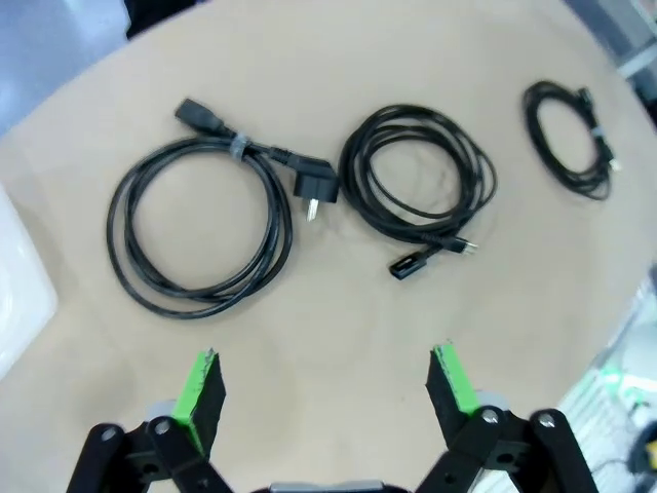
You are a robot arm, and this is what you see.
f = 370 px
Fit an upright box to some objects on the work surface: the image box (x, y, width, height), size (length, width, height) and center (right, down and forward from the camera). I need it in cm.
1. coiled black power cable: [106, 100, 232, 219], [18.0, 16.6, 3.0], [-10.6, -2.7, 29.1] cm
2. coiled black power cable: [339, 105, 158, 174], [15.9, 15.1, 1.6], [9.3, -6.6, 33.8] cm

